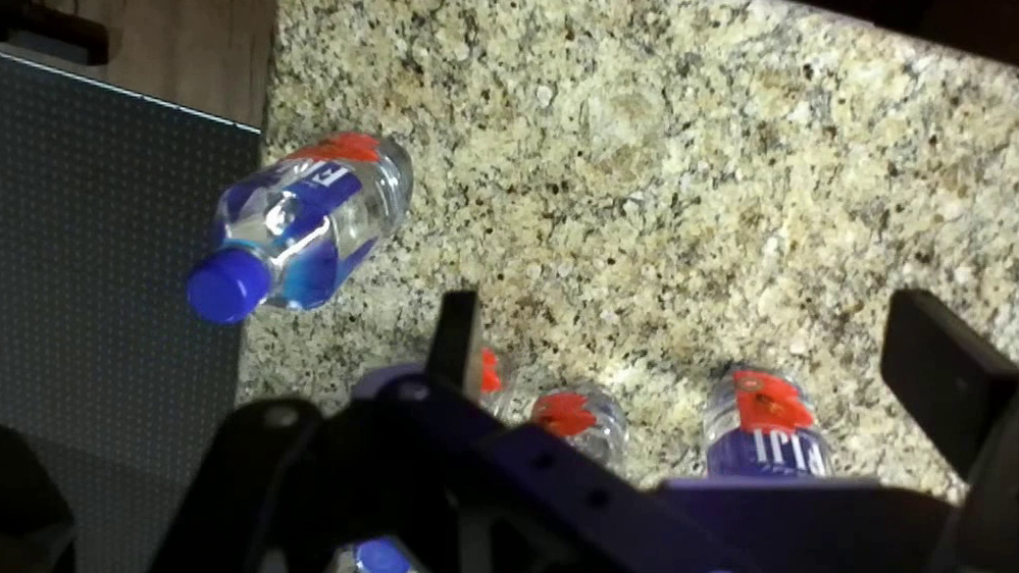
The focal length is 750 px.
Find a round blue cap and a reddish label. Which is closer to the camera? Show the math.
Round blue cap: pixel (383, 566), depth: about 36.7 cm
Reddish label: pixel (772, 411), depth: about 44.1 cm
Depths: 36.7 < 44.1
Closer to the camera: round blue cap
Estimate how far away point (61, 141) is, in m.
1.503
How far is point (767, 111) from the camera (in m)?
0.432
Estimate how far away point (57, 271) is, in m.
1.617
